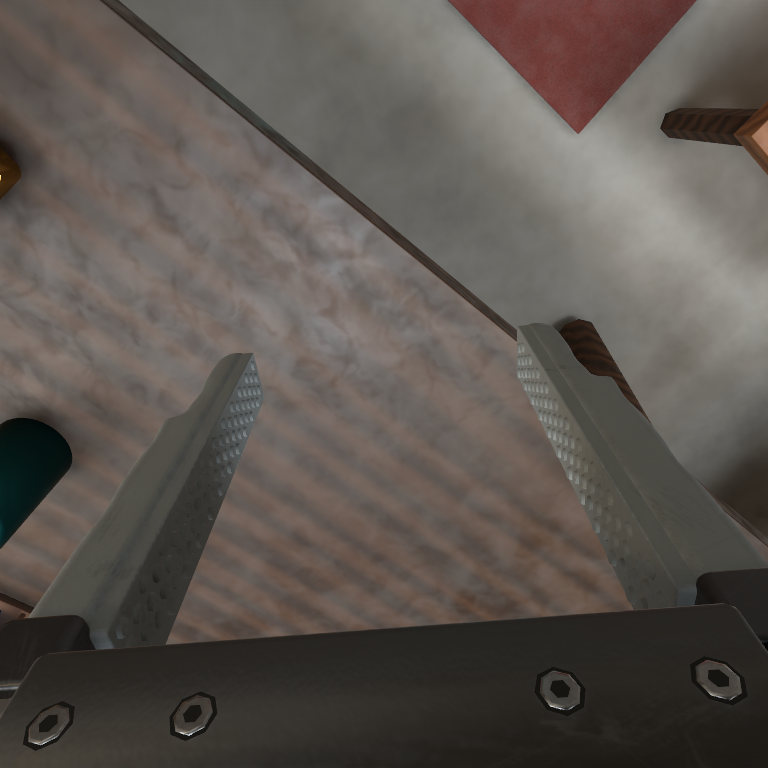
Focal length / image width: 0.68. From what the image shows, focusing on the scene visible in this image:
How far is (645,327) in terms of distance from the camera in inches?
55.42

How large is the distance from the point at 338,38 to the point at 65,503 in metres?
1.02

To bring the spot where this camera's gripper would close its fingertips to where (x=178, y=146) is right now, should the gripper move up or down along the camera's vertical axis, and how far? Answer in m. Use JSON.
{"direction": "up", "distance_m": 0.207}

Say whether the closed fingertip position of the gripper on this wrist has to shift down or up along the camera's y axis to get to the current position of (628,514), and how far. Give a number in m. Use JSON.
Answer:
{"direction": "down", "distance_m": 0.028}

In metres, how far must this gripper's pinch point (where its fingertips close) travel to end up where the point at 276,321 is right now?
0.41

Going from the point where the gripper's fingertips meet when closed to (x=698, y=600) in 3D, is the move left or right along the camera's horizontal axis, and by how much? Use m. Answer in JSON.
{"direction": "right", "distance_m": 0.043}

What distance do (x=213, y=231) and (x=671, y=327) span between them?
128.4 cm

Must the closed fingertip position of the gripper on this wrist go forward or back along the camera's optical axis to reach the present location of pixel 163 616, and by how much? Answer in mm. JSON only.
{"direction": "back", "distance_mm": 75}

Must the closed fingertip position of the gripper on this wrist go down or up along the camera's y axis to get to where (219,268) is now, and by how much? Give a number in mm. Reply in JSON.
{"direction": "up", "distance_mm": 109}

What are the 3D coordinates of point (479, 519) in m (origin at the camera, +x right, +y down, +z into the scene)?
(0.122, 0.174, 0.684)

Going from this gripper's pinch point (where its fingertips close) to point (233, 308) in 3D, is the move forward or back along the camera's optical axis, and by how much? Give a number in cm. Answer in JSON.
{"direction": "forward", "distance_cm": 38.4}

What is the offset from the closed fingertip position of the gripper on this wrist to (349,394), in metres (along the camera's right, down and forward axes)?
(-0.040, 0.018, 0.431)

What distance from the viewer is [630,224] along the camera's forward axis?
4.215ft

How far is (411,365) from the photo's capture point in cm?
58.3

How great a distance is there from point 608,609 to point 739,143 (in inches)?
32.82

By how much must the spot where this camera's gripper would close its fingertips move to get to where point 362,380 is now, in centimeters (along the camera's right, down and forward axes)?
(-2.5, 0.3, 42.3)

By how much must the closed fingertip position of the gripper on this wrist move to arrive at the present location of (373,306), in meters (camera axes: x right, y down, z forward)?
(-0.012, -0.073, 0.383)

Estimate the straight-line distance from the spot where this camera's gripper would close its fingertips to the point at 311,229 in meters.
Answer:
0.38

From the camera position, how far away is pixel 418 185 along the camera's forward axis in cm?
124.3

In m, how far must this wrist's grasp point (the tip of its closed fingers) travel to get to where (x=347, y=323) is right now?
0.40
